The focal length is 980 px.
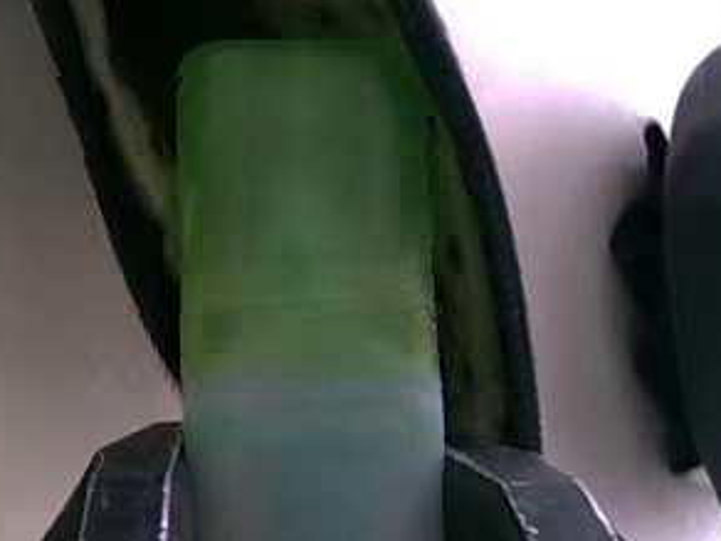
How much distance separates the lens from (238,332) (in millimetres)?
90

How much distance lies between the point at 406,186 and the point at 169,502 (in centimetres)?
3.9

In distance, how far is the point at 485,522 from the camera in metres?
0.081

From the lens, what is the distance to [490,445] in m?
0.092

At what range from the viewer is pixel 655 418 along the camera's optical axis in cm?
40.7

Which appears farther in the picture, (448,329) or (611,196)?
(611,196)

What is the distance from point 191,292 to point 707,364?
0.287m

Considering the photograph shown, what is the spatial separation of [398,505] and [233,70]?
1.77 inches

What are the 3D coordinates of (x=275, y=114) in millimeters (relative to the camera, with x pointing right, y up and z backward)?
(-8, 15, -96)

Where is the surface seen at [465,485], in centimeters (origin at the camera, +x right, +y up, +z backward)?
(0.9, -1.9, -8.6)

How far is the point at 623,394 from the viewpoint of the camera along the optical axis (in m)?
0.388

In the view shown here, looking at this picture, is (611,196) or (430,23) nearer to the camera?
(430,23)

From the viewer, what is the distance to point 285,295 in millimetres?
91

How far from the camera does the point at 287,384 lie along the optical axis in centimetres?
8.8

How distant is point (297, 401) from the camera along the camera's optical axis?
88mm

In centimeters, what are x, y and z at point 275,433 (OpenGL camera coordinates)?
(-0.8, -1.5, -8.7)

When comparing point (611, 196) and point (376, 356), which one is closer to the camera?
point (376, 356)

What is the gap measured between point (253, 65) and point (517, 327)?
0.120ft

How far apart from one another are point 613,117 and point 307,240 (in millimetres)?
341

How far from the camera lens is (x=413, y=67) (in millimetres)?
100
